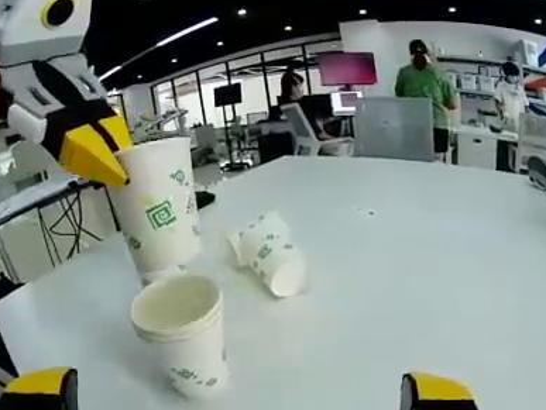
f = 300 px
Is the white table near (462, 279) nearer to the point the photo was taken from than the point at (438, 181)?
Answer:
Yes.
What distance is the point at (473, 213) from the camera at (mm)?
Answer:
542 millimeters.
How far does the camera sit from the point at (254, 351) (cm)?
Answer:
27.1 centimeters.
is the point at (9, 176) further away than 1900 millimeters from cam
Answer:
Yes.
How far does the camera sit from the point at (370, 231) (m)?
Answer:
0.512 meters.
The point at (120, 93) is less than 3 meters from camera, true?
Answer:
No.
